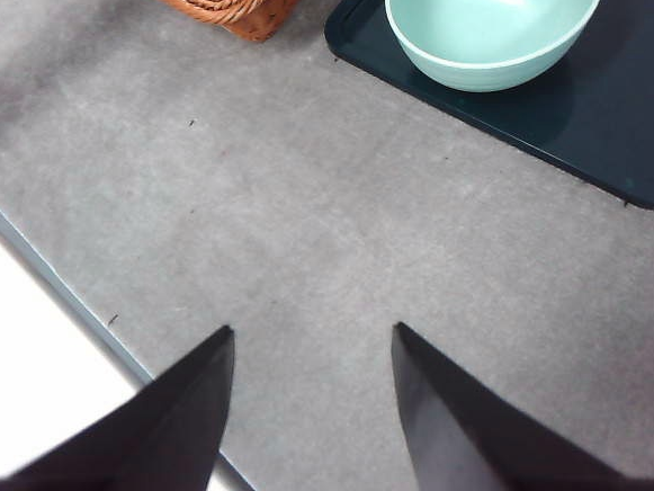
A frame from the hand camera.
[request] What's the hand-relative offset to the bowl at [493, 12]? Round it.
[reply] 5in right, 3in up, 11in forward.
